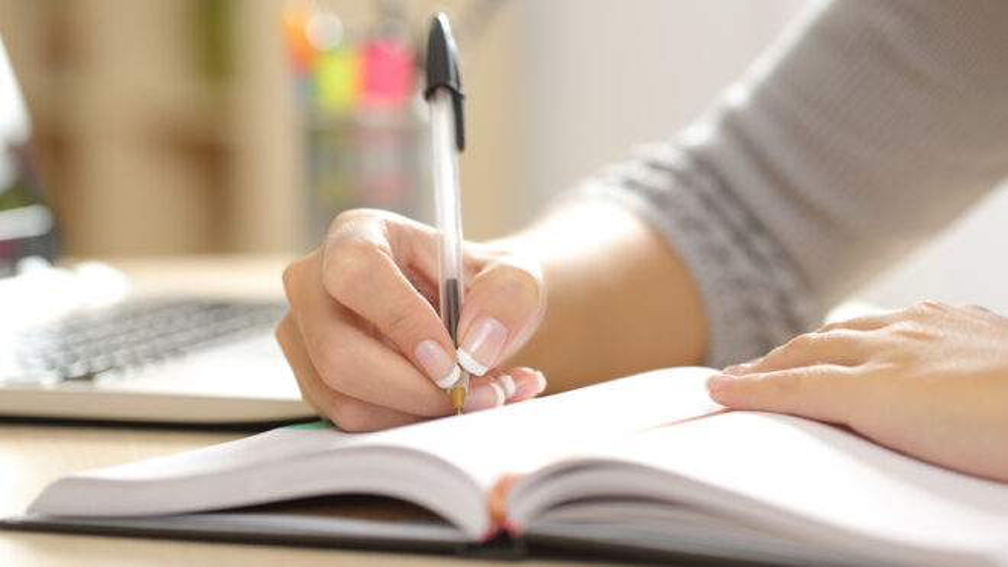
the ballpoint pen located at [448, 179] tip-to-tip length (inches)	6.2
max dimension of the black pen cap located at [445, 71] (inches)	2.1
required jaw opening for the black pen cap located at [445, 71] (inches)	0.5
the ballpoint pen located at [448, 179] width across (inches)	0.3
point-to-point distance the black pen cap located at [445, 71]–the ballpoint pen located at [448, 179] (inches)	1.7
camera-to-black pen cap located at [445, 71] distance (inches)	24.9
